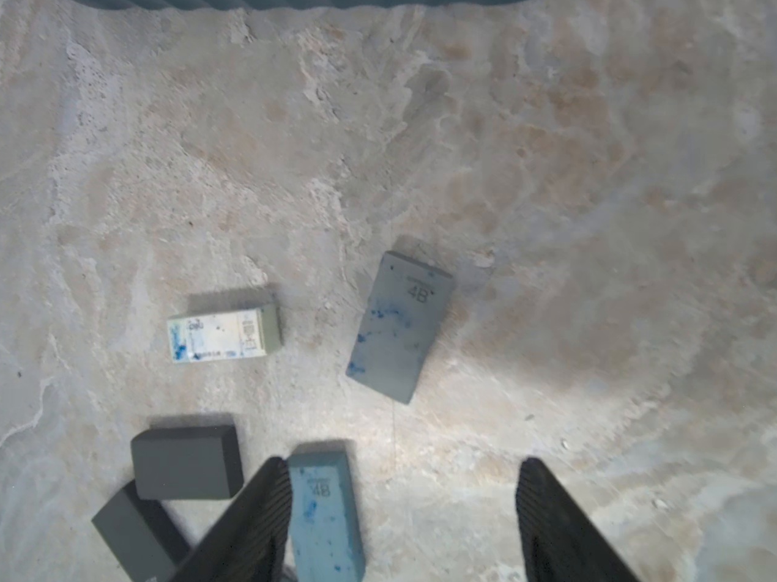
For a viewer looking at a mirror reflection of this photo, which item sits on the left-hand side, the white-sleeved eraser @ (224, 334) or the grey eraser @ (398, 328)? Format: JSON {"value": "the grey eraser"}
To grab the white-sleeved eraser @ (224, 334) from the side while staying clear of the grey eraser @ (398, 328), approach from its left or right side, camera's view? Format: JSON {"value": "left"}
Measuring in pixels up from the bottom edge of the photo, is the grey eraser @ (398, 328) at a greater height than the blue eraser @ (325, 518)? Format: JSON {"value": "yes"}
